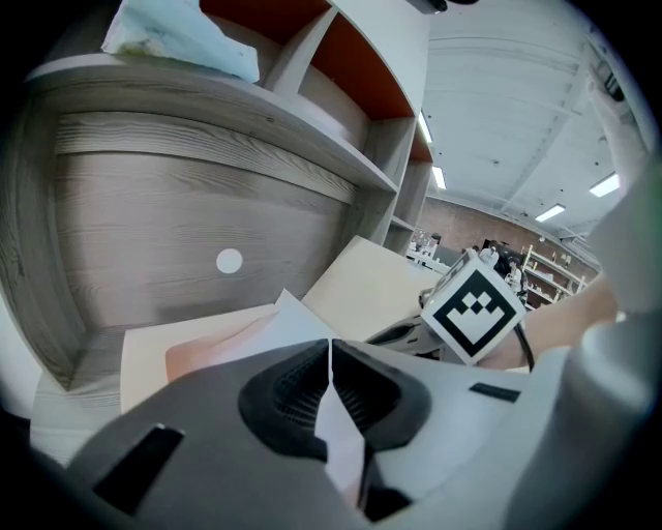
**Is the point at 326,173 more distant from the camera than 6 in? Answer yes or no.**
Yes

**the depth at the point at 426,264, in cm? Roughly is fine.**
221 cm

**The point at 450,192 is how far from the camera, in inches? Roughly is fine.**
155 in

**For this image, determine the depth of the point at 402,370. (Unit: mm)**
65 mm

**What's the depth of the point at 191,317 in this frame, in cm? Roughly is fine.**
24 cm

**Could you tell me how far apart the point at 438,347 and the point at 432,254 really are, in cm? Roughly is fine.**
254 cm

